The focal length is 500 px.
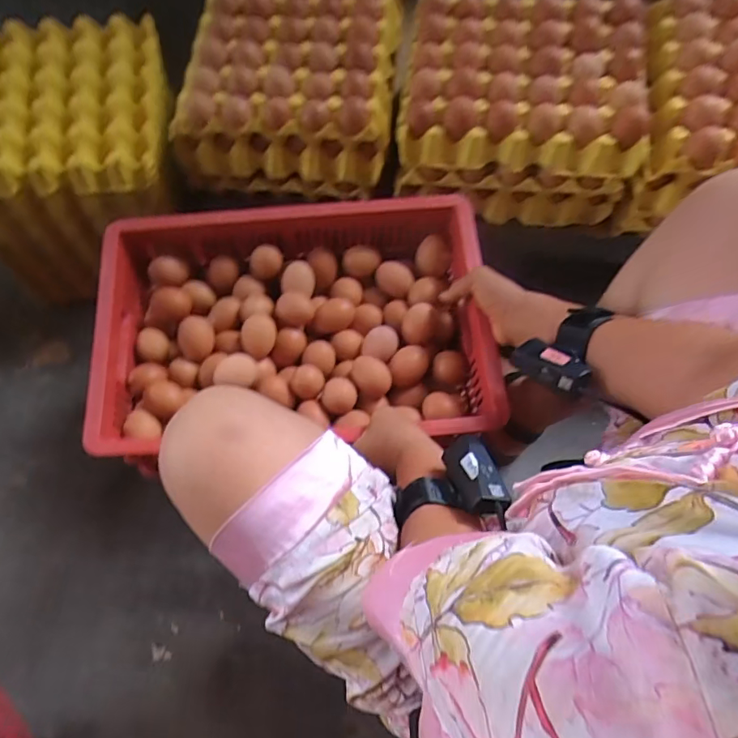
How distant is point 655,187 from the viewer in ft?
2.284

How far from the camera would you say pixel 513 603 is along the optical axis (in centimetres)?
16.3

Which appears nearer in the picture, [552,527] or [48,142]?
[552,527]

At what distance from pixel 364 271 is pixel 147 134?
350 millimetres

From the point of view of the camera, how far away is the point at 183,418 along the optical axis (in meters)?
0.350

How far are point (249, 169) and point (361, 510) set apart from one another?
1.892 ft

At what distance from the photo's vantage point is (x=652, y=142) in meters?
0.673

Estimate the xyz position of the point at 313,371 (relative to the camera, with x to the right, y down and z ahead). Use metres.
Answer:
(-0.071, 0.005, 0.623)

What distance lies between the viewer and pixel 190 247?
2.303 ft

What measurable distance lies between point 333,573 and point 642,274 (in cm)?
42.2

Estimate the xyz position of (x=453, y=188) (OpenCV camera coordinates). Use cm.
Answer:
(11.1, -24.2, 73.8)

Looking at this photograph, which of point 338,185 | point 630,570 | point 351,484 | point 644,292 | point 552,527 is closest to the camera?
point 630,570

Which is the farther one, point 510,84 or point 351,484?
point 510,84

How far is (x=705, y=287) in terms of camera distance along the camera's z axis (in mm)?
507

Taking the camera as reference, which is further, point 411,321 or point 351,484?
point 411,321

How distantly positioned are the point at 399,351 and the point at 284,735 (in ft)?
1.784

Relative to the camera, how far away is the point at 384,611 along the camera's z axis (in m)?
0.233

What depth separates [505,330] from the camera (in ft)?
1.945

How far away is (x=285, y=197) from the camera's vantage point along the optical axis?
30.94 inches

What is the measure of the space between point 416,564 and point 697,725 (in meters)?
0.153

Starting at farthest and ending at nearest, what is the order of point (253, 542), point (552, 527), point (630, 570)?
point (253, 542)
point (552, 527)
point (630, 570)

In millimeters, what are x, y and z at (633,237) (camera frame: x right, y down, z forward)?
(353, -172, 744)

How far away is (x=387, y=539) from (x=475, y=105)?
1.886 feet
